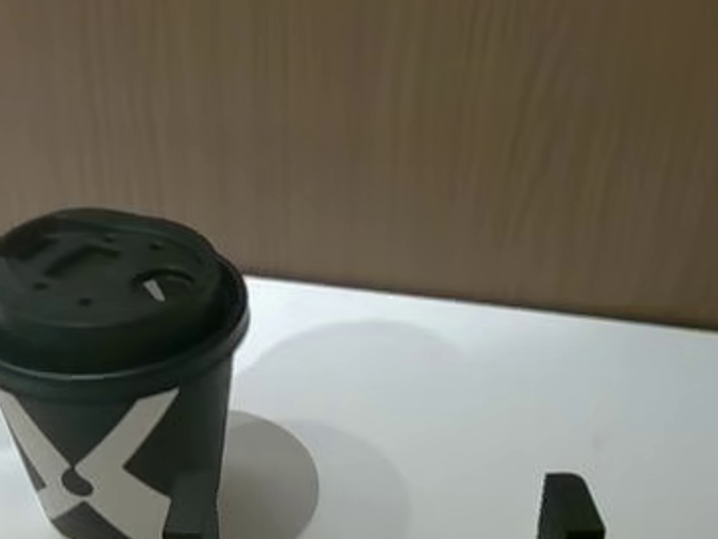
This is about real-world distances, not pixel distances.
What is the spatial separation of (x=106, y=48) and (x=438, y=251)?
0.664 ft

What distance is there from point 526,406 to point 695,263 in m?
0.126

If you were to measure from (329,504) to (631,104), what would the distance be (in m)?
0.234

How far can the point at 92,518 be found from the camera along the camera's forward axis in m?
0.250

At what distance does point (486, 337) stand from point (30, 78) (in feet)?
0.911

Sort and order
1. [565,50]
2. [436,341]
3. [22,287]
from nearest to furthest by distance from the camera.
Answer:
[22,287] < [565,50] < [436,341]

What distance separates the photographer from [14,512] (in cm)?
28.9

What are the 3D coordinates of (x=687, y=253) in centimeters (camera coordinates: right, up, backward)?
(17.0, 0.8, -41.3)

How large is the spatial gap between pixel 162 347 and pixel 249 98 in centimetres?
21.2

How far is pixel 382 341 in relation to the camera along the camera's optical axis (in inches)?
16.10

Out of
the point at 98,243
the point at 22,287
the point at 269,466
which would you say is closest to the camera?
the point at 22,287

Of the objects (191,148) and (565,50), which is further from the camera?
(191,148)

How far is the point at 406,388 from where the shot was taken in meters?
0.376

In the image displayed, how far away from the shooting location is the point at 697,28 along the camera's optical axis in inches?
14.19

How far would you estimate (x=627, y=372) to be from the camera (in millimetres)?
400

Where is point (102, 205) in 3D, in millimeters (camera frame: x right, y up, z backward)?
(-147, 36, -447)

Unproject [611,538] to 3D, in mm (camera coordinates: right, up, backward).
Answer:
(100, -106, -304)

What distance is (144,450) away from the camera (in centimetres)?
23.6

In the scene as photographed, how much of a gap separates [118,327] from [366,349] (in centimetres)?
20.1

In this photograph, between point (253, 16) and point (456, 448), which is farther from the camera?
point (253, 16)

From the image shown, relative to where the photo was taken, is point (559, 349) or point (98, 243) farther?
point (559, 349)

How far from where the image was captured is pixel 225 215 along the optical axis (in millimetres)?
440

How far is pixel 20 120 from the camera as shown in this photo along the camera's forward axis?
0.428m
